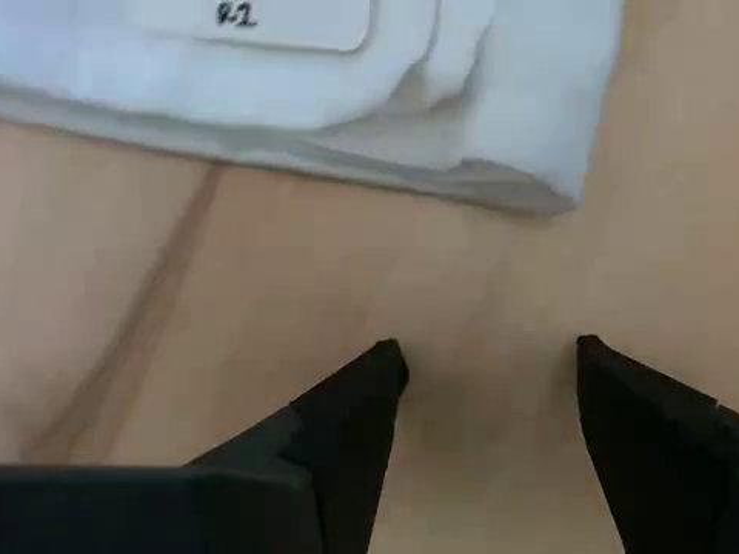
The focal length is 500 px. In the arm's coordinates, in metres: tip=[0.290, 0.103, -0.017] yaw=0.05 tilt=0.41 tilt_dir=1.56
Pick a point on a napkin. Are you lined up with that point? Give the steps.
Napkin: pixel (331, 93)
Spot straight below the gripper: (487, 368)
Error right in the picture ≈ -0.032 m
Error up in the picture ≈ 0.056 m
Picture right, in the arm's axes = (cos(yaw), sin(yaw)) = (cos(0.05), sin(0.05)) = (0.999, 0.050)
Picture up, in the arm's axes = (-sin(yaw), cos(yaw)) = (-0.050, 0.999)
Move = error right · picture right + error up · picture up = -0.032 · (0.999, 0.050) + 0.056 · (-0.050, 0.999) = (-0.035, 0.054) m
Goal = tip + move = (0.290, 0.103) + (-0.035, 0.054) = (0.255, 0.157) m
Distance to move = √((-0.035)² + 0.054²) = 0.064 m
Lined up (within 0.02 m)? 0.064 ≥ 0.02, so no
